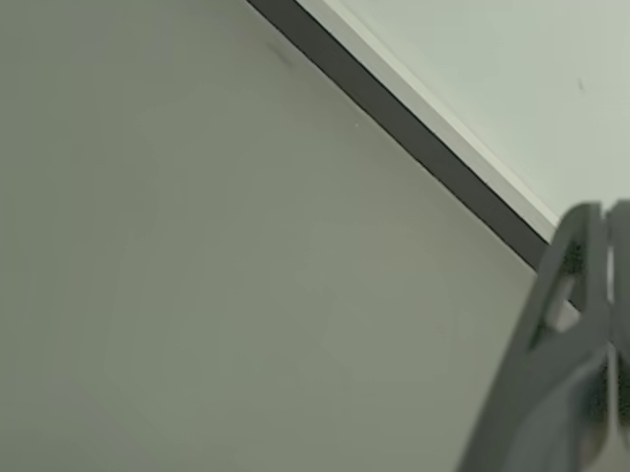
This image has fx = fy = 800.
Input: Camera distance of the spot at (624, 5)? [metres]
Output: 0.627m
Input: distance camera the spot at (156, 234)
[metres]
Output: 0.635m
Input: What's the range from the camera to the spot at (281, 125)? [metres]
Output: 0.745m
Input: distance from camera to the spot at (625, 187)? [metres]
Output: 0.747m
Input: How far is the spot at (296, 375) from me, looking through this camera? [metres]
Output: 0.649m
